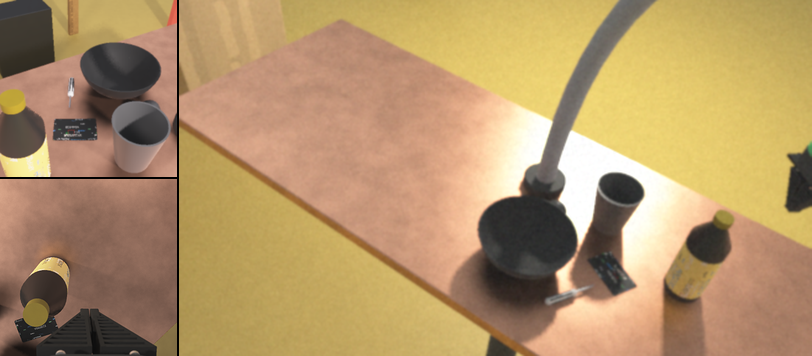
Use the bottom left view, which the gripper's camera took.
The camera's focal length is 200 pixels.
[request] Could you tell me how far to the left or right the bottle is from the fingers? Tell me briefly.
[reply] 5.1 cm to the left.
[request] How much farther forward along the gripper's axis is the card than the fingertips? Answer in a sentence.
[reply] It's 27.0 cm.
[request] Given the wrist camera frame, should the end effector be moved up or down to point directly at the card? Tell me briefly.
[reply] Down, in the image.
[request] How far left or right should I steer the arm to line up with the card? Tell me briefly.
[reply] Something like 9.9 cm to the left.
